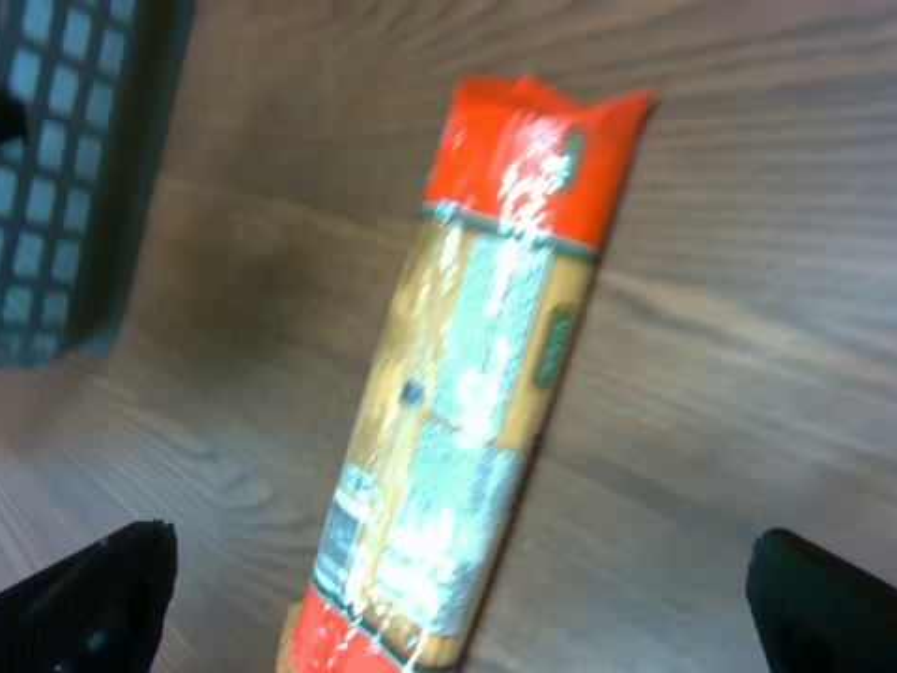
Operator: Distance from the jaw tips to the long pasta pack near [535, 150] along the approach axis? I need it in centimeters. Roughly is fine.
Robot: 17 cm
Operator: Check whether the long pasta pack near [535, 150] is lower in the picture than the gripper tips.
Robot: no
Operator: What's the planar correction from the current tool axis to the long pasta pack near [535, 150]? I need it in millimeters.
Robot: 27 mm to the right, 39 mm up
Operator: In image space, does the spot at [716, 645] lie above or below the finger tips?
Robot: below
